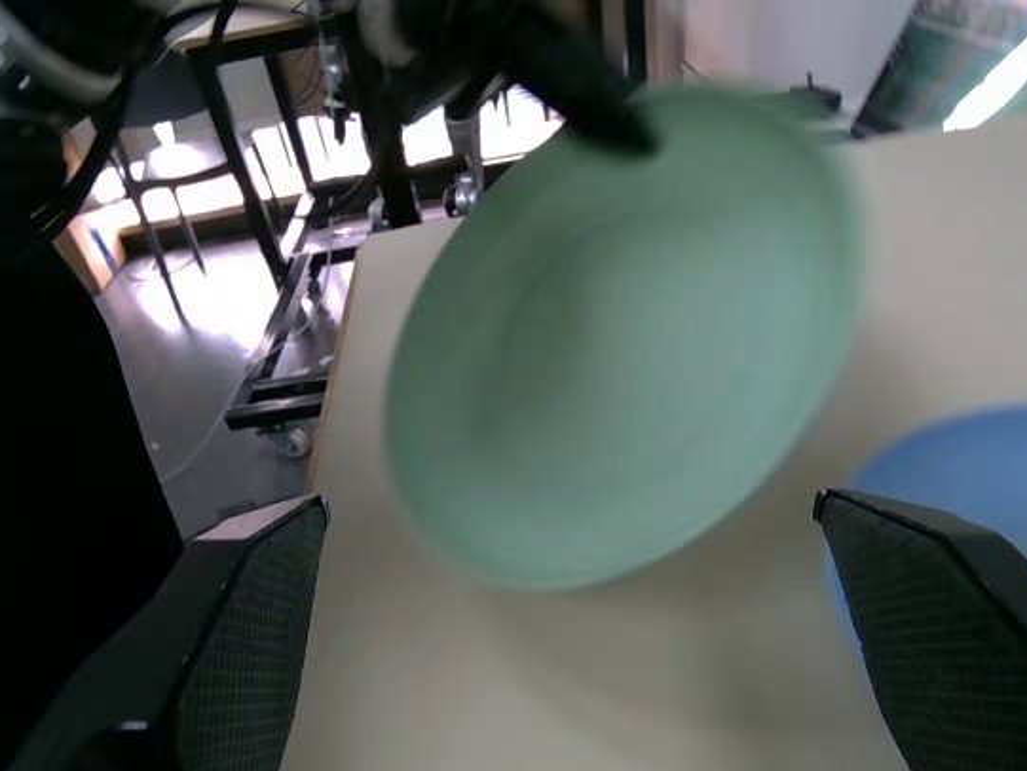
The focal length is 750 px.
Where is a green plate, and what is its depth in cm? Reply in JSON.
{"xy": [625, 340], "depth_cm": 28.3}
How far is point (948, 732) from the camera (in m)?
0.075
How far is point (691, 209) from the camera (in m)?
0.274
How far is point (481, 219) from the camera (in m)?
0.304
